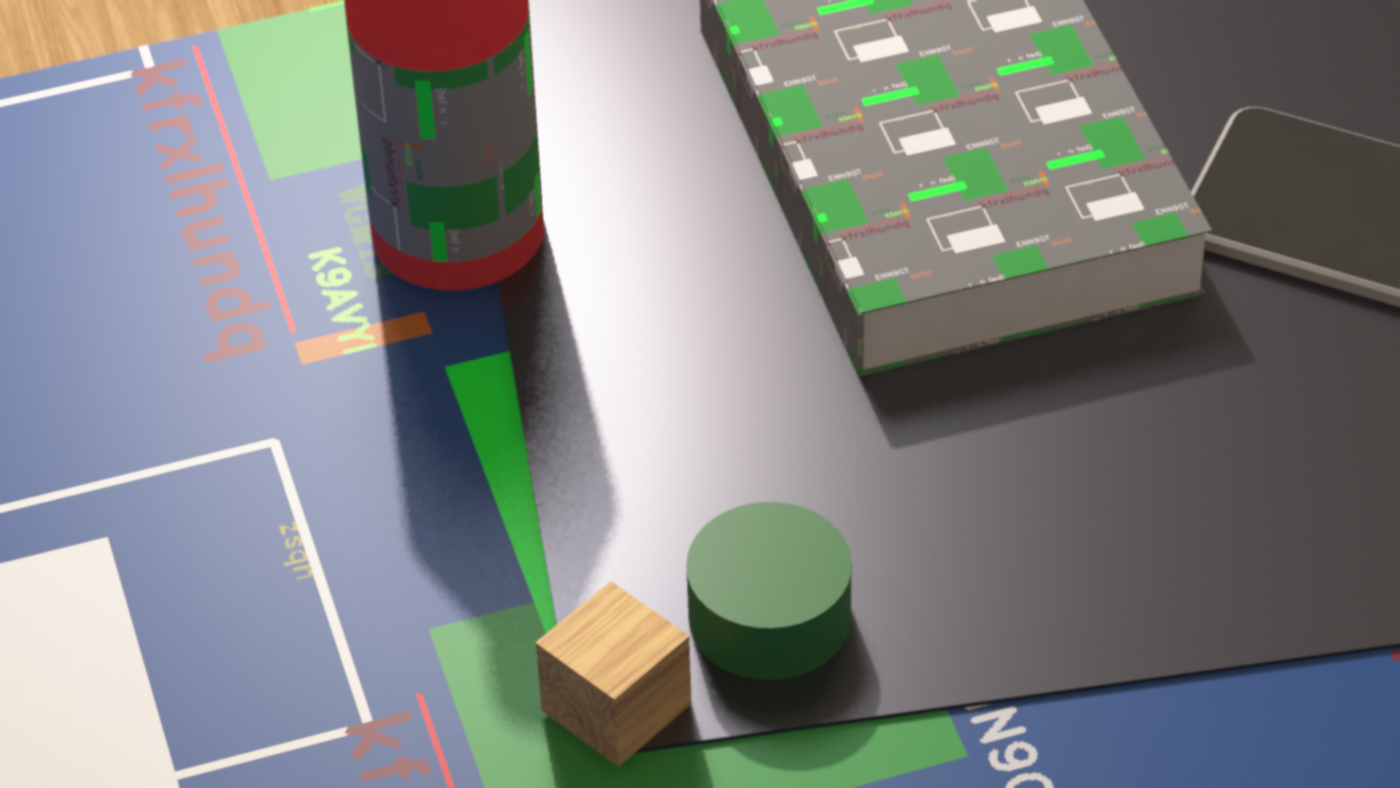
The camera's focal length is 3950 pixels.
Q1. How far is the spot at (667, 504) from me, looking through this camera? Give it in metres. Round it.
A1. From the viewpoint of this photo, the spot at (667, 504) is 1.4 meters away.

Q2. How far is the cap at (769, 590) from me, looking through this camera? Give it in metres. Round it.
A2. From the viewpoint of this photo, the cap at (769, 590) is 1.3 meters away.

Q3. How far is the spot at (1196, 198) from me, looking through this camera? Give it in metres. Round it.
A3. From the viewpoint of this photo, the spot at (1196, 198) is 1.5 meters away.

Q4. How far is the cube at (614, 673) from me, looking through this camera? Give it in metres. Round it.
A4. From the viewpoint of this photo, the cube at (614, 673) is 1.3 meters away.

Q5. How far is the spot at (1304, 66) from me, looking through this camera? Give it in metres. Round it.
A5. From the viewpoint of this photo, the spot at (1304, 66) is 1.5 meters away.

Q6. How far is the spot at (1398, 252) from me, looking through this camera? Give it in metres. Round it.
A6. From the viewpoint of this photo, the spot at (1398, 252) is 1.5 meters away.

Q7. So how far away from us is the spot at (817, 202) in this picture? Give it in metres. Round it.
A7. The z-distance from the camera to the spot at (817, 202) is 1.5 meters.

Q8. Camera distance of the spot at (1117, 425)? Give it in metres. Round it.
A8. The spot at (1117, 425) has a depth from the camera of 1.4 meters.

